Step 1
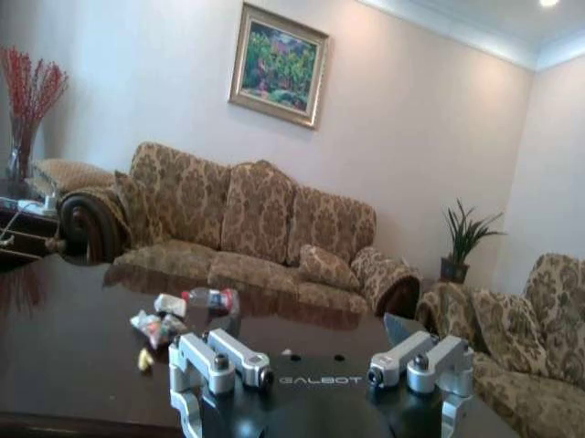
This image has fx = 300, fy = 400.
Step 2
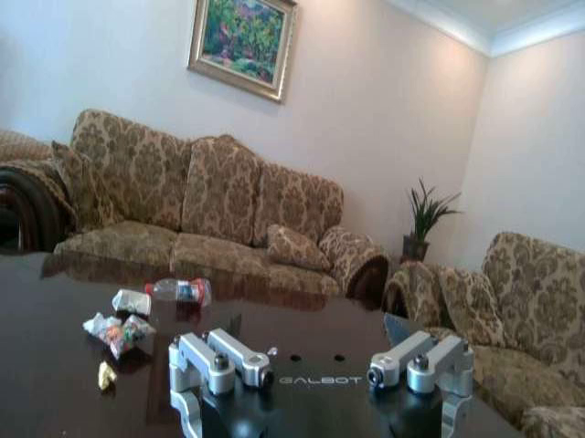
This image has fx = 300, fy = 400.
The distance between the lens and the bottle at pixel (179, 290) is 1.07 metres.
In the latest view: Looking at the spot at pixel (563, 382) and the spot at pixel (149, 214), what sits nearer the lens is the spot at pixel (563, 382).
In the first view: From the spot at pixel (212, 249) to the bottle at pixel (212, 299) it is 1.30 metres.
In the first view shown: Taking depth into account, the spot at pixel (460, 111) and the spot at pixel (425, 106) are 0.40 metres apart.
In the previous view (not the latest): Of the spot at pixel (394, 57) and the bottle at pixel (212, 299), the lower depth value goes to the bottle at pixel (212, 299).
